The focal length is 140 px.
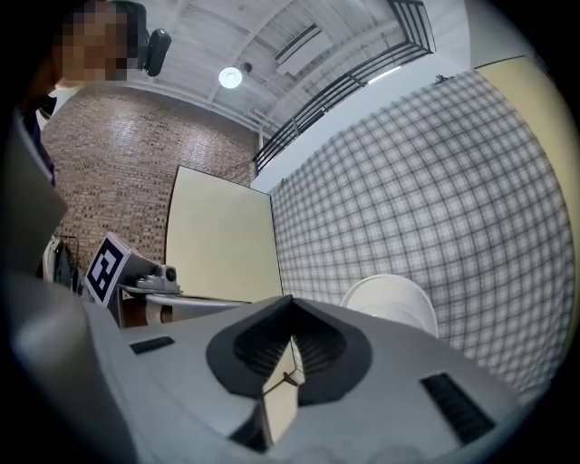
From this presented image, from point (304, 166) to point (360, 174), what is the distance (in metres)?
0.48

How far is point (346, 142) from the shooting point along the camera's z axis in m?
0.69

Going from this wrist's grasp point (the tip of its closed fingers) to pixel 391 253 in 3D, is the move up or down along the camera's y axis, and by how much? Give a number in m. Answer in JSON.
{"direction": "down", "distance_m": 0.049}

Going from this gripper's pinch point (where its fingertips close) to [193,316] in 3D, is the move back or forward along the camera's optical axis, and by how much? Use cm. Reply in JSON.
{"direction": "back", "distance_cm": 2.0}

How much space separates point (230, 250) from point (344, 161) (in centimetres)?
93.9

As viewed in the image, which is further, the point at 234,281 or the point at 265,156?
the point at 265,156

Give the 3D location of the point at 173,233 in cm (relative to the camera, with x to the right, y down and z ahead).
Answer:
(-69.9, 2.2, 66.5)

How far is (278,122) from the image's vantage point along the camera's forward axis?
11.185 ft

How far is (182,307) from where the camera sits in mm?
82

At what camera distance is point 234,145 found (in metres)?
3.06

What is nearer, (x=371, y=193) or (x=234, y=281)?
(x=371, y=193)

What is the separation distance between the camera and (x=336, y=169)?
74.5 cm

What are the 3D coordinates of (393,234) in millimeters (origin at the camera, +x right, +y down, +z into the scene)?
(444, 20, 509)

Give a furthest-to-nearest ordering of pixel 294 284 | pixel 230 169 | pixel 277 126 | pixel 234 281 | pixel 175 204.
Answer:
pixel 277 126
pixel 230 169
pixel 294 284
pixel 234 281
pixel 175 204

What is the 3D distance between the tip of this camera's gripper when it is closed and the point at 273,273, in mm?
1099

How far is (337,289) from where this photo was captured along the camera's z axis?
0.71 meters

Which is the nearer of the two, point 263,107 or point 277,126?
point 263,107

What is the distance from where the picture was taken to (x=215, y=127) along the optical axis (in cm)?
272.4

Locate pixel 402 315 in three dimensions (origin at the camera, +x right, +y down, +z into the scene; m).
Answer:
(0.319, 0.246, 0.285)

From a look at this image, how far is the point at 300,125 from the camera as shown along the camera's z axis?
6.856 ft

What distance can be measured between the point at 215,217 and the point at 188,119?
3.40 meters

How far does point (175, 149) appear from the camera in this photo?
1950 millimetres

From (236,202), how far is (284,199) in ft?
1.32

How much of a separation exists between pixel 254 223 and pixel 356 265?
2.799 ft

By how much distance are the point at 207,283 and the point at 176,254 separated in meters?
0.26

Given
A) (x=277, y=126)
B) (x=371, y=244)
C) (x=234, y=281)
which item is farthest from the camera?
(x=277, y=126)

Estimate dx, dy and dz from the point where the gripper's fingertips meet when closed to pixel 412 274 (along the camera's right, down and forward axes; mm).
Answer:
(507, 129, 329)
